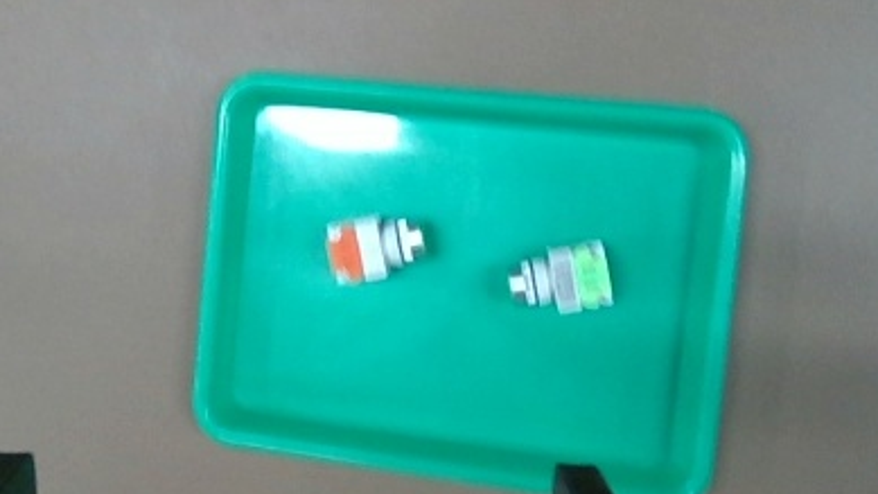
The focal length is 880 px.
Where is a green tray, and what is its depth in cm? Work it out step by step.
Location: (416, 371)
Edges: (207, 263), (730, 314)
Size in pixels = sqrt((730 - 207)^2 + (314 - 263)^2) = 525 px
Real size: about 33.6 cm
Distance = focal length * real size / size in pixels = 880 * 33.6 / 525 = 56.3 cm
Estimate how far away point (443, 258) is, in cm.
58.7
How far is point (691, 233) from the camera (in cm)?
55.8
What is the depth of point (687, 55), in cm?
55.8
